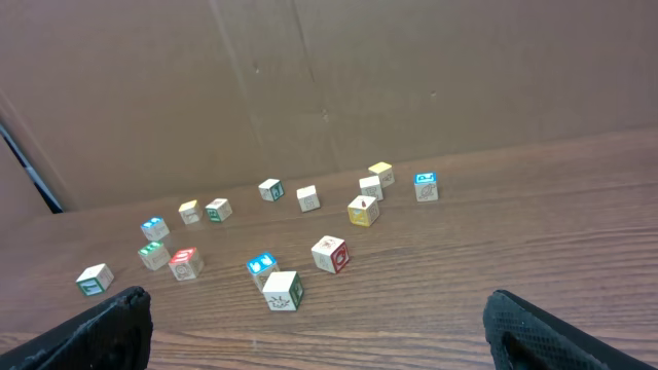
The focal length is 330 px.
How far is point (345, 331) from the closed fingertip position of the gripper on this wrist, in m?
0.242

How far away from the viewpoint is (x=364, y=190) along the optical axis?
0.505 m

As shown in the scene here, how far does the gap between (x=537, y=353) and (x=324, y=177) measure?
58.3 centimetres

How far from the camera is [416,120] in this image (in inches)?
22.98

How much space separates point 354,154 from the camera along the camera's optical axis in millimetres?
639

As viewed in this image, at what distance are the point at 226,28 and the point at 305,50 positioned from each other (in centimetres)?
14.7

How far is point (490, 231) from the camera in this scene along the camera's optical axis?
1.261 feet

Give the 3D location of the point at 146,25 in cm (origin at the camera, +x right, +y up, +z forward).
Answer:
(-33.5, 29.6, 61.6)

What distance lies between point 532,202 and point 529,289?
0.149 metres

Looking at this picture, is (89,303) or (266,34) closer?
(89,303)

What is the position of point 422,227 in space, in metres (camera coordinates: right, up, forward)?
(0.123, -0.056, 0.426)

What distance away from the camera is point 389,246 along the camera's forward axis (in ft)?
1.344

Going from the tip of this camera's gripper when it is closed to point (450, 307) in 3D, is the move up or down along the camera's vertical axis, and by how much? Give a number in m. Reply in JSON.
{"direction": "down", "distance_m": 0.080}

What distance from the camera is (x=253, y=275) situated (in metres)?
0.382

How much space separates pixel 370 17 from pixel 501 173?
312mm

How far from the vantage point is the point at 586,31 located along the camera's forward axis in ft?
1.547

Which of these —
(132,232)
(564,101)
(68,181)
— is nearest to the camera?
(564,101)

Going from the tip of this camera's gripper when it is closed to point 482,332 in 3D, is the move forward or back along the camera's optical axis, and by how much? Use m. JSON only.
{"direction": "forward", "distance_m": 0.181}

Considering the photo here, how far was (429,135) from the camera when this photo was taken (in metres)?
0.591

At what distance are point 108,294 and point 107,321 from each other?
49.6 cm

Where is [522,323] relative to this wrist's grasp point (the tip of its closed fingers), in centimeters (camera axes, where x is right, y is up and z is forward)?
(4.6, 0.2, -1.8)

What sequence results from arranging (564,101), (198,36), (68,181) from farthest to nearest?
(68,181)
(198,36)
(564,101)

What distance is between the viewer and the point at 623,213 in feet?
1.160

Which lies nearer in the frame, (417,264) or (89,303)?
(417,264)

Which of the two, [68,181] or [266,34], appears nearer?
[266,34]

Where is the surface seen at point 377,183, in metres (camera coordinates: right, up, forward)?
(0.078, 0.000, 0.505)

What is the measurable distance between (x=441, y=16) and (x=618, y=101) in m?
0.298
